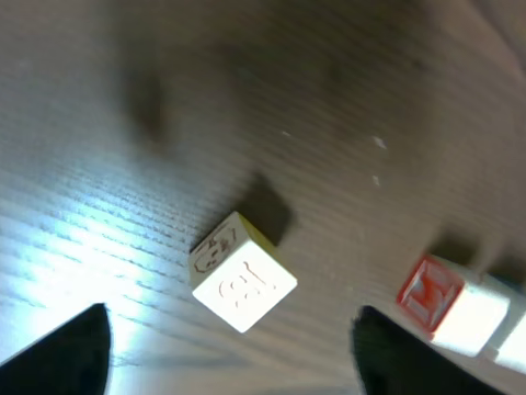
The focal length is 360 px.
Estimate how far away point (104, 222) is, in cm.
14.9
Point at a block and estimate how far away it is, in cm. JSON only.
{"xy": [243, 281], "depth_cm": 13.1}
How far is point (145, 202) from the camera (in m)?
0.149
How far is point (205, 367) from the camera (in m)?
0.183
